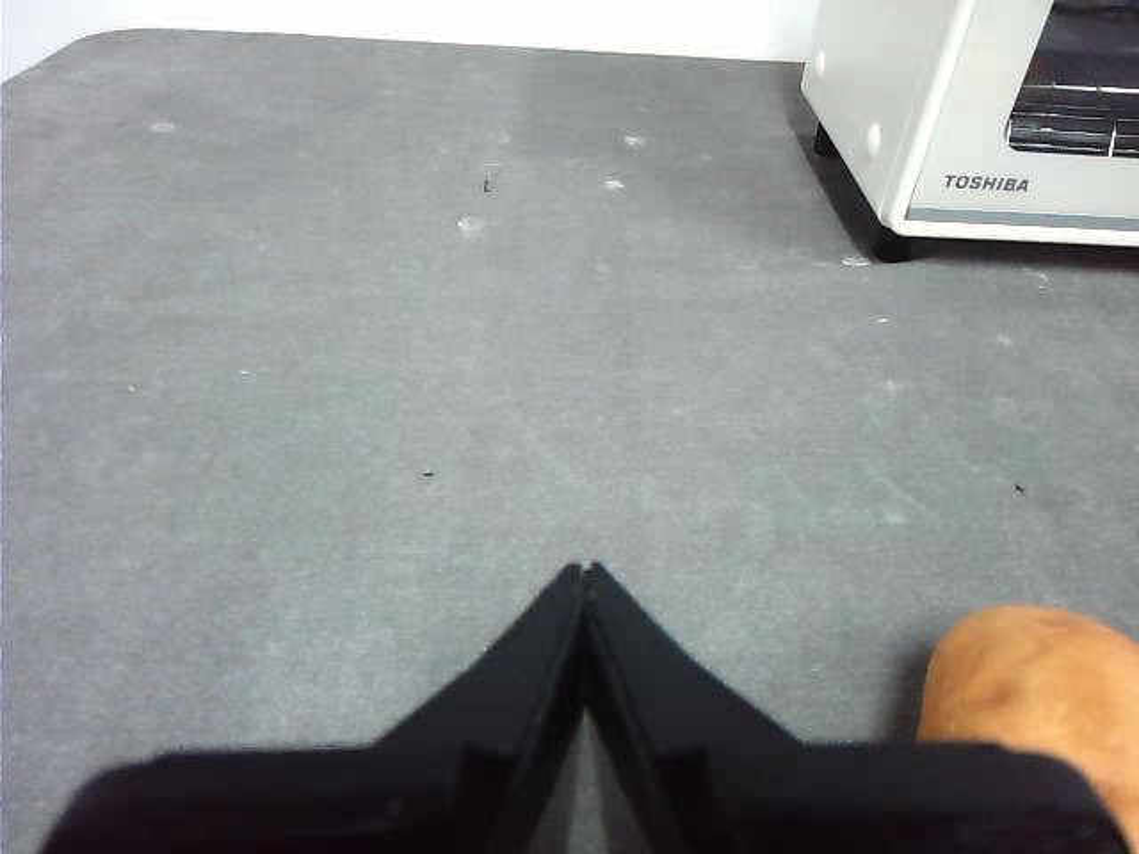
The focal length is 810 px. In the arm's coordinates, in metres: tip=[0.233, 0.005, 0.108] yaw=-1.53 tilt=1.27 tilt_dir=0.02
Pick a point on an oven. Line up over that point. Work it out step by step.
Oven: pixel (970, 107)
Spot straight below the gripper: below the picture
Error right in the picture ≈ 0.172 m
Error up in the picture ≈ 0.294 m
Picture right, in the arm's axes = (cos(yaw), sin(yaw)) = (cos(-1.53), sin(-1.53)) = (0.041, -0.999)
Picture up, in the arm's axes = (-sin(yaw), cos(yaw)) = (0.999, 0.041)
Move = error right × picture right + error up × picture up = 0.172 × (0.041, -0.999) + 0.294 × (0.999, 0.041) = (0.301, -0.160) m
Target = tip + move = (0.233, 0.005) + (0.301, -0.160) = (0.534, -0.155) m
Length of the move = √(0.301² + (-0.160)²) = 0.341 m
Lined up before moving (within 0.02 m)? 0.341 ≥ 0.02, so no
